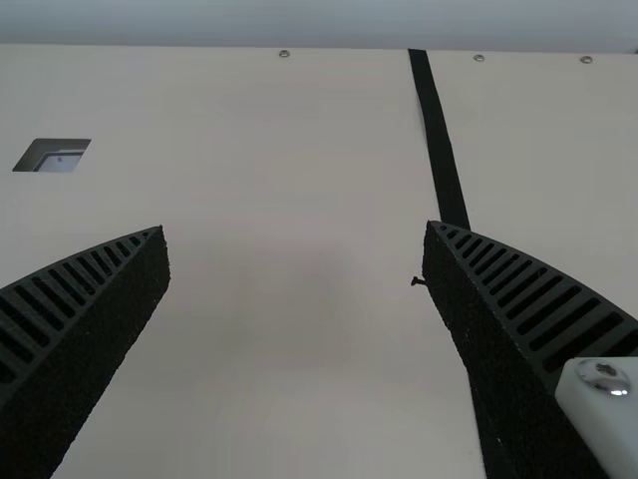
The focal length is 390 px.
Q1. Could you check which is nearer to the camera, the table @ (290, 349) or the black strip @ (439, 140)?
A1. table

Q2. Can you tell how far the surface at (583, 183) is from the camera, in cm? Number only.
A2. 38

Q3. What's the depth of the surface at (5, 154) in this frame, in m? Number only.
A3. 0.41

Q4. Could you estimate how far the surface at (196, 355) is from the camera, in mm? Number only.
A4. 278

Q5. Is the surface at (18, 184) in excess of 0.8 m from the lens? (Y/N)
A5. N

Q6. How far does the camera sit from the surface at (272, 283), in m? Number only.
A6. 0.31

